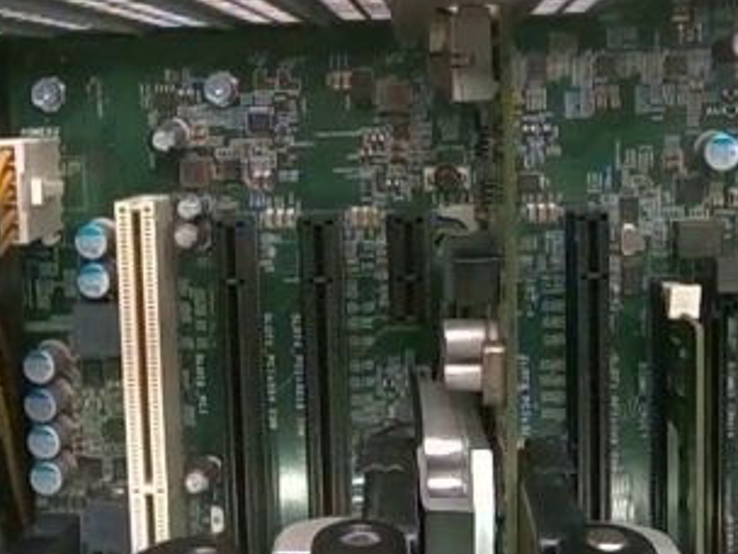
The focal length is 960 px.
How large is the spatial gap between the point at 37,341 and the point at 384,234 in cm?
8.8

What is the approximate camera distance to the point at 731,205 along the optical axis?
217mm

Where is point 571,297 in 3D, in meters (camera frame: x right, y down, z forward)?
(0.047, 0.004, 0.221)

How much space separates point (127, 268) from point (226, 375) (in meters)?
0.036

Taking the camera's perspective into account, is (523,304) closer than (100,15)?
No

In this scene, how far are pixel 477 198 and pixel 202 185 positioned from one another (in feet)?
0.211

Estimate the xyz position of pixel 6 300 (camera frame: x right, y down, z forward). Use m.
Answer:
(-0.084, 0.005, 0.225)

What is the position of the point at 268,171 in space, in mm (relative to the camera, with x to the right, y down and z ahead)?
(-24, -25, 225)

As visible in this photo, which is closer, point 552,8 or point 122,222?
point 552,8

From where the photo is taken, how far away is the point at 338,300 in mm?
225

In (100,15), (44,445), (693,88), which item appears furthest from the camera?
(44,445)

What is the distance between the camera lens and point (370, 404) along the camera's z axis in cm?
23.2

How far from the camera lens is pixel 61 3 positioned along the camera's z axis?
15.7 cm

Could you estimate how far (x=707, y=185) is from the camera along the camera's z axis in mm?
217

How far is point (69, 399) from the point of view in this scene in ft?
0.777

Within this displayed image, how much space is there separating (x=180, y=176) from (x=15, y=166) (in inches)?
1.47

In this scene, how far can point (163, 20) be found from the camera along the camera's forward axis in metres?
0.193

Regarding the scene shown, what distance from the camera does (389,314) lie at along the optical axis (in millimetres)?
226

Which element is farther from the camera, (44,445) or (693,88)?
(44,445)

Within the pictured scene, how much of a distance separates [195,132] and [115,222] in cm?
2.9

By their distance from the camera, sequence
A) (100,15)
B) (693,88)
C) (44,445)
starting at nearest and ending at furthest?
(100,15) → (693,88) → (44,445)

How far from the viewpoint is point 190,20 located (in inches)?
7.64

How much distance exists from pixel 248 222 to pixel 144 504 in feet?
0.227
